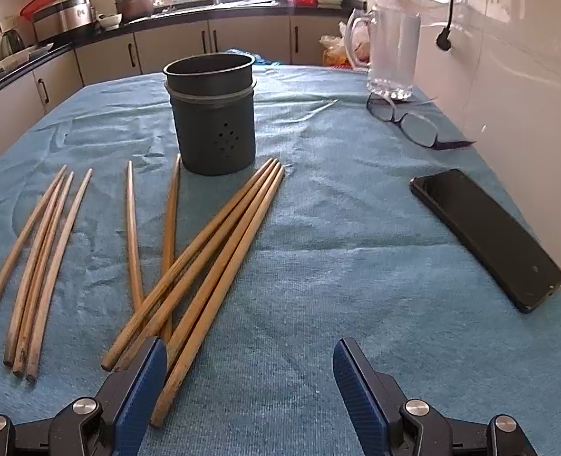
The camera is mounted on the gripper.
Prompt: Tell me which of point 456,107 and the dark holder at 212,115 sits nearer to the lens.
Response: The dark holder at 212,115.

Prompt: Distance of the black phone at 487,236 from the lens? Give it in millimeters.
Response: 233 millimeters.

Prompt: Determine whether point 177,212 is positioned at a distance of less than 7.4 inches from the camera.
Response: No.

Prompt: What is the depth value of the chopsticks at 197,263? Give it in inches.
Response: 8.0 inches.

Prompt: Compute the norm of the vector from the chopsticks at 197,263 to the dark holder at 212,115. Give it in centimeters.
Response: 12.8 centimeters.

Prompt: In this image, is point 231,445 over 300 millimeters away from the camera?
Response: No.

